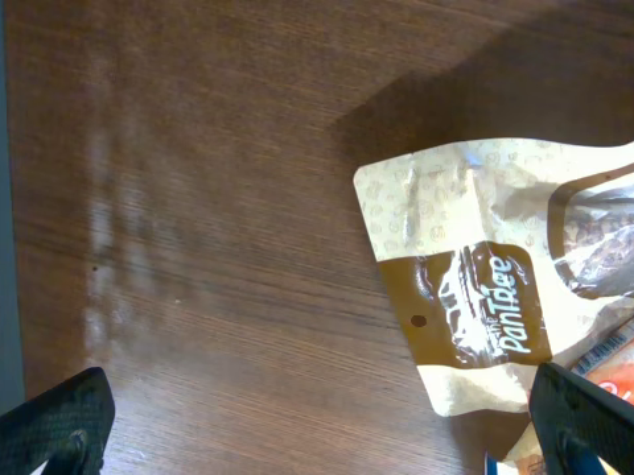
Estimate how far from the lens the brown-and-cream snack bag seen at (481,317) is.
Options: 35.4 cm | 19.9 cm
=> 19.9 cm
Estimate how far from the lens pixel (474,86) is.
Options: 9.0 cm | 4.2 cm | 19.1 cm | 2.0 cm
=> 19.1 cm
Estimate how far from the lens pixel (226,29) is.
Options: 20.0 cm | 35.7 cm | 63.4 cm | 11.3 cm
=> 20.0 cm
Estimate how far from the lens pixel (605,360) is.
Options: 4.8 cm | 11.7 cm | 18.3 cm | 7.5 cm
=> 18.3 cm
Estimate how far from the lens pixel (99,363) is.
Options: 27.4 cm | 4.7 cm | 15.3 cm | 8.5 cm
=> 27.4 cm
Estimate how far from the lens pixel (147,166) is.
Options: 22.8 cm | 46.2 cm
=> 22.8 cm
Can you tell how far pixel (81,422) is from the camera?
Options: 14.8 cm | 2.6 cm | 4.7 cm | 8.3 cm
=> 8.3 cm
